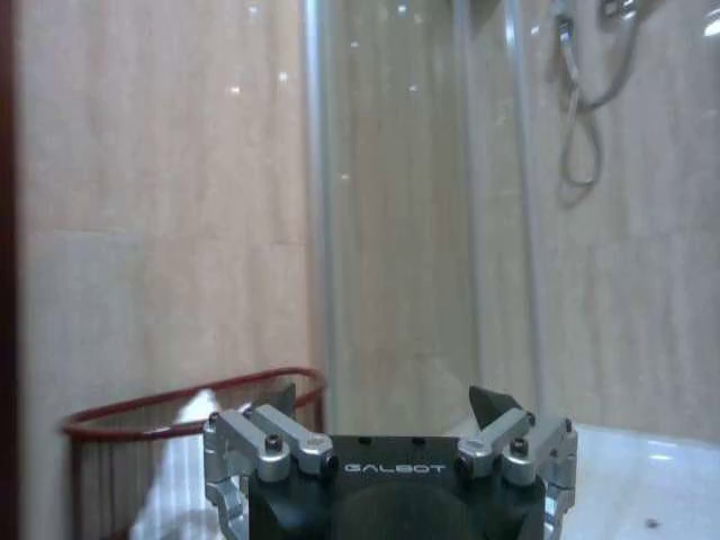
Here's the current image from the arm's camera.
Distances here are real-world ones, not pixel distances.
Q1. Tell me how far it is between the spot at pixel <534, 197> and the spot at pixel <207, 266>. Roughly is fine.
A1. 1055 mm

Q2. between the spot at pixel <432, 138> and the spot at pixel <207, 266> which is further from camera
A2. the spot at pixel <432, 138>

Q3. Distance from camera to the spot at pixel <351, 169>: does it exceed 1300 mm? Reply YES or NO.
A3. NO

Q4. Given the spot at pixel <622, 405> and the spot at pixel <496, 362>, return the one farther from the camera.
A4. the spot at pixel <496, 362>

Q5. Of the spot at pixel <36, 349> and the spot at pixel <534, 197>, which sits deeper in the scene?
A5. the spot at pixel <534, 197>

